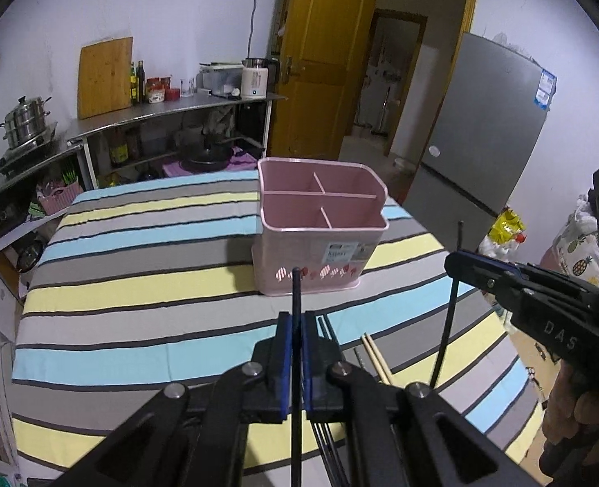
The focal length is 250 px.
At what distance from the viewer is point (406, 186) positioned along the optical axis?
2.40 meters

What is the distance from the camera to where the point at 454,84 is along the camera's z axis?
818 millimetres

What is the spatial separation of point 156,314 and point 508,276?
0.33 m

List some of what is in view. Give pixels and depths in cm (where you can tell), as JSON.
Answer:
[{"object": "grey fridge", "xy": [487, 145], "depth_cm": 83.5}, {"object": "yellow door", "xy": [319, 63], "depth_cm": 139.9}, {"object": "black chopstick", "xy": [295, 300]}, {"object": "pink utensil holder", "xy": [319, 226]}, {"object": "striped tablecloth", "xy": [135, 259], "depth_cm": 30.8}, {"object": "steel counter", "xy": [168, 112], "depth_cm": 90.3}]

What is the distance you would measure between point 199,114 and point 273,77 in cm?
53.9

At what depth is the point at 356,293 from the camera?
1.094 ft

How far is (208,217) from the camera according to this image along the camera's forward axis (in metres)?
0.41

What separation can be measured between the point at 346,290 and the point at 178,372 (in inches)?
9.20

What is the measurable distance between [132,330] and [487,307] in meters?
0.54

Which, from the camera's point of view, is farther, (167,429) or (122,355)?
(122,355)

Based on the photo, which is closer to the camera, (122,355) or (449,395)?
(122,355)

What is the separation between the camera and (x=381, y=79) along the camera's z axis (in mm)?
3222

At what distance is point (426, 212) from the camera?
3.966ft

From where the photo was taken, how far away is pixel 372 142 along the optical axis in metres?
3.33

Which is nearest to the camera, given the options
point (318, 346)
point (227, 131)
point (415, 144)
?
point (318, 346)

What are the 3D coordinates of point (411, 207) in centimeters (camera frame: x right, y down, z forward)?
(60.9, -19.9, 127.2)

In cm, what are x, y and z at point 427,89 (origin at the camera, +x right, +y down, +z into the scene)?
(147.0, -178.7, 221.8)

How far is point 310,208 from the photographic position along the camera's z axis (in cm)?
28.9
